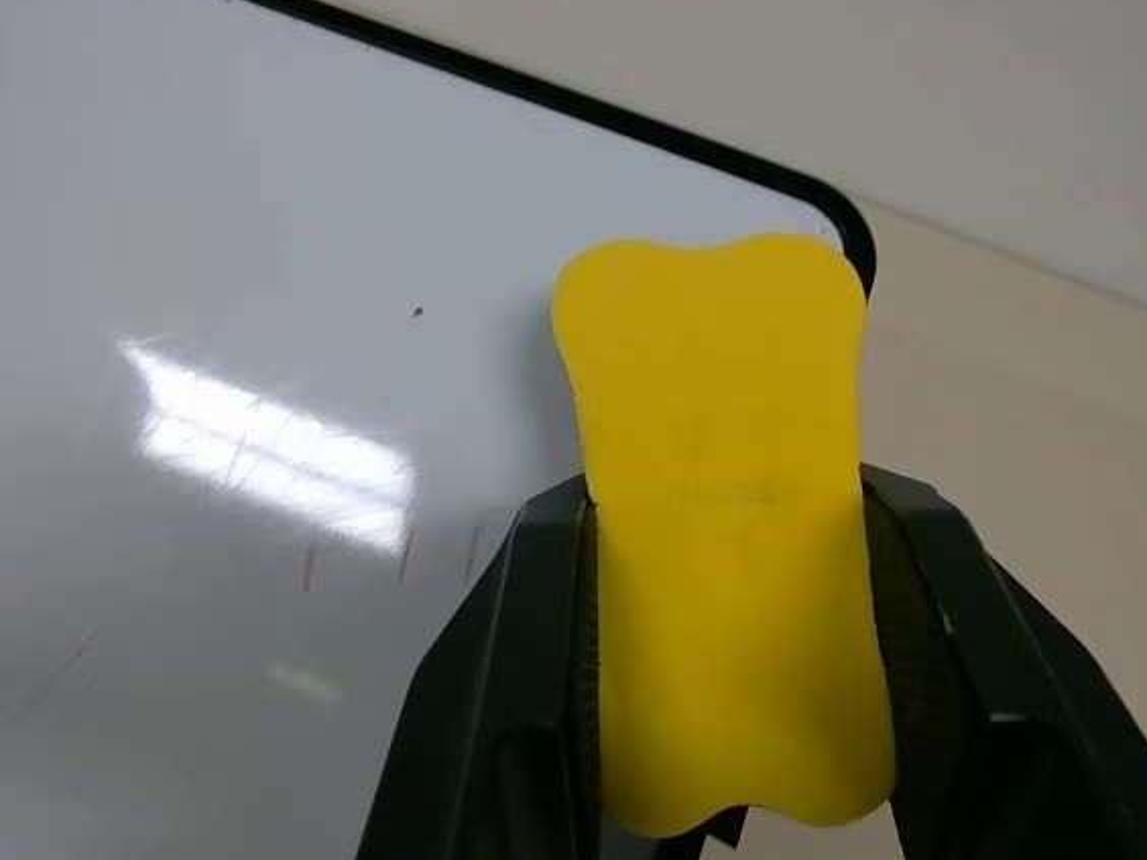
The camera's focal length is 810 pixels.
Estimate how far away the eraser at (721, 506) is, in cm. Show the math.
Physical size ~ 6.3 cm
Opposite edges: (705, 249), (741, 803)
Size in the image = sqrt((741 - 705)**2 + (803 - 249)**2) = 555 px
Depth = focal length * physical size / size in the image = 810 * 6.3 / 555 = 9.2 cm
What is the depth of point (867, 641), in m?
0.085
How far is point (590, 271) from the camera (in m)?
0.099
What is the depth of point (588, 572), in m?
0.082
